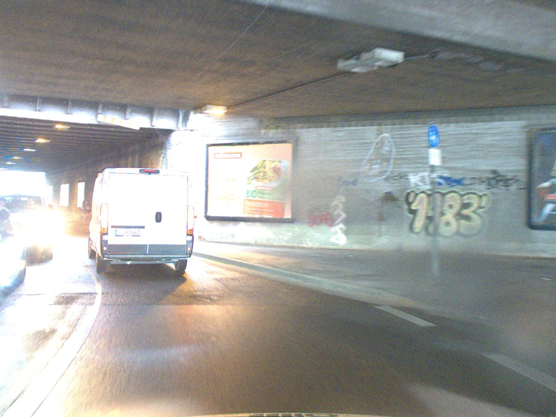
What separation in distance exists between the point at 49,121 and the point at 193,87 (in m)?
10.2

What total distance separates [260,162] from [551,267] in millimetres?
10396

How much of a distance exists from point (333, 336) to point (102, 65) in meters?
8.44

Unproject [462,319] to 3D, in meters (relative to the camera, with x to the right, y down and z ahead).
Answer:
(2.58, 1.49, 7.94)

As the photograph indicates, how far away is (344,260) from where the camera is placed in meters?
15.1

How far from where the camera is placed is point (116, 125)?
2343 cm

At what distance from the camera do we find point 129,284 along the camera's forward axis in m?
11.1

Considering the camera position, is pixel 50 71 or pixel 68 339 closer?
pixel 68 339

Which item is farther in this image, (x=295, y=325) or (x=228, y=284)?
(x=228, y=284)

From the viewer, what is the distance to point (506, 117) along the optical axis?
1678cm

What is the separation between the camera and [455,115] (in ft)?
57.3

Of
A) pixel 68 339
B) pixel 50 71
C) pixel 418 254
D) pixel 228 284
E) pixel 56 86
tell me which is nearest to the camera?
pixel 68 339

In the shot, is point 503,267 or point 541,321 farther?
point 503,267

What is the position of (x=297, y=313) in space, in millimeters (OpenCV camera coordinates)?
(287, 1470, 8224)

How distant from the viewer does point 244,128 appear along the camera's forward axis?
2087 cm

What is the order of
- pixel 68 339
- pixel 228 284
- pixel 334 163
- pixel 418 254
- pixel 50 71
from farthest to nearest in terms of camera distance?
pixel 334 163
pixel 418 254
pixel 50 71
pixel 228 284
pixel 68 339

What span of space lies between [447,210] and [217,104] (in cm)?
778

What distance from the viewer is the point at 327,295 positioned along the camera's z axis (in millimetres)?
9999

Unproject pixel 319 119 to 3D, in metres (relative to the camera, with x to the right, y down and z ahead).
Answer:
(1.44, -2.93, 19.43)

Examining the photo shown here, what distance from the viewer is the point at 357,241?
743 inches

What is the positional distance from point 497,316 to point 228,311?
3935 millimetres

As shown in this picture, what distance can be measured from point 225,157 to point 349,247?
229 inches

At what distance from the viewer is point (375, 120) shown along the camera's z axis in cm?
1860
